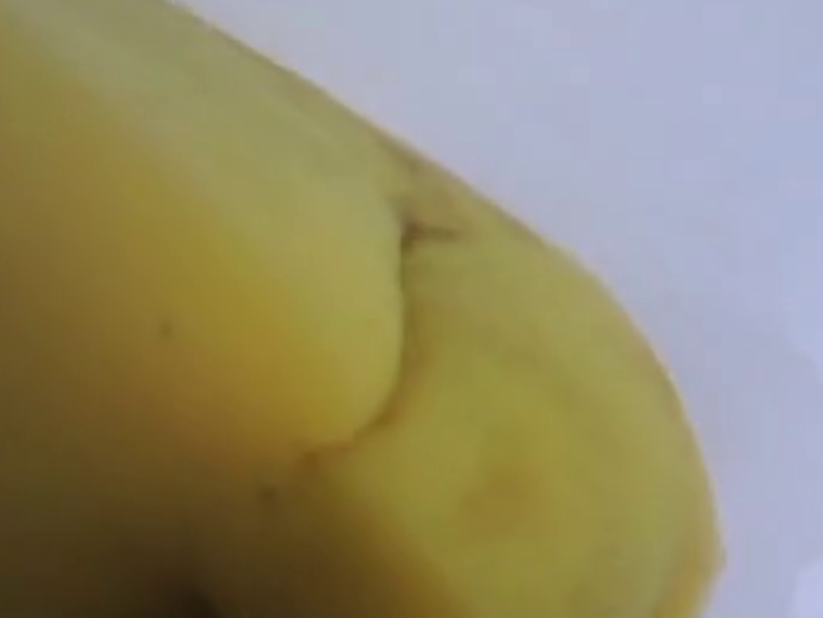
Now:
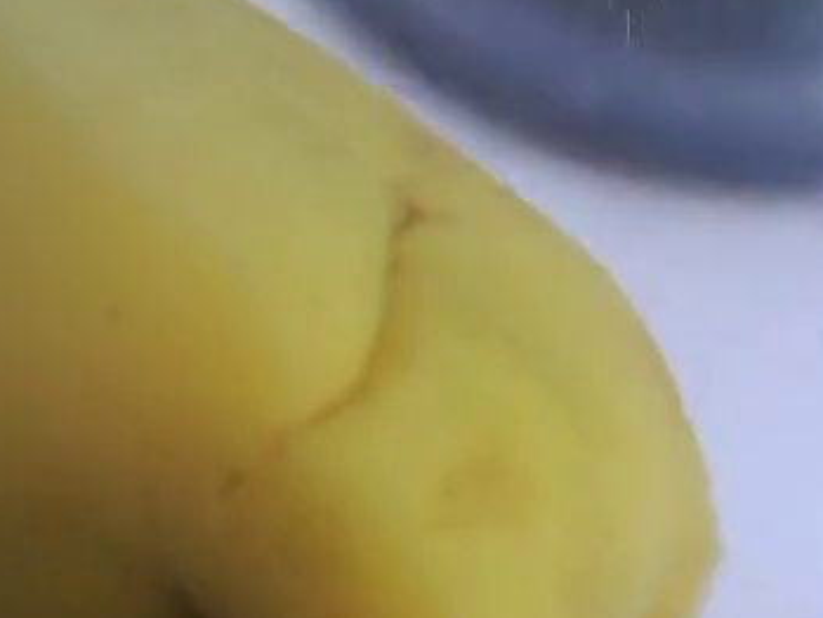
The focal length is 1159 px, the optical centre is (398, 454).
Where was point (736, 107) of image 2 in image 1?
out of view
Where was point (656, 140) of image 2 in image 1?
out of view
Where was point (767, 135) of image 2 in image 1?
out of view
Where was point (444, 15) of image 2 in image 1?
out of view
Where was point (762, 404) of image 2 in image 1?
out of view
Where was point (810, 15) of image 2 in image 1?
out of view
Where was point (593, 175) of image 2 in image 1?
out of view
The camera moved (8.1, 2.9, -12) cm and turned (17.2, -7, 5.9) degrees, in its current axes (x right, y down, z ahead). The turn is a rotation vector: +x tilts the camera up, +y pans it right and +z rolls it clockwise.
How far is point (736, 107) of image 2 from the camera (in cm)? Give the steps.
Match in image 1: out of view, so can't triangulate
Depth ≈ 22.8 cm
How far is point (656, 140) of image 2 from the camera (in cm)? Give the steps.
Match in image 1: out of view, so can't triangulate
Depth ≈ 23.1 cm
